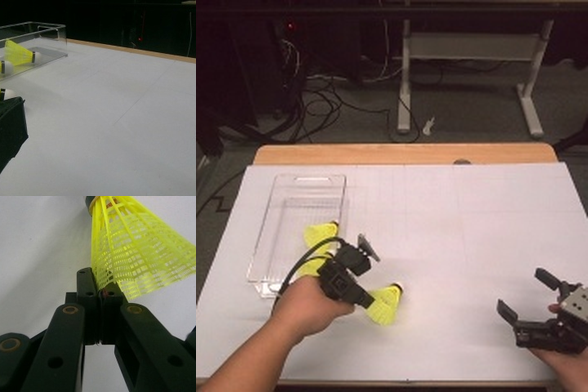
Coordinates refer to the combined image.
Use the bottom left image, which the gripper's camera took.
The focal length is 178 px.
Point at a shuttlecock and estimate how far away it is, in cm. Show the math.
Position in the image: (139, 253)
Edges: (114, 281), (161, 219)
Size in the image = √((161 - 114)² + (281 - 219)²) = 78 px
Actual size ≈ 4.0 cm
Distance = focal length · actual size / size in the image = 178 · 4.0 / 78 = 9.1 cm
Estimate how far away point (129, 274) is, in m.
0.09
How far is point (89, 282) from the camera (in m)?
0.10
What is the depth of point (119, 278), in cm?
9.3
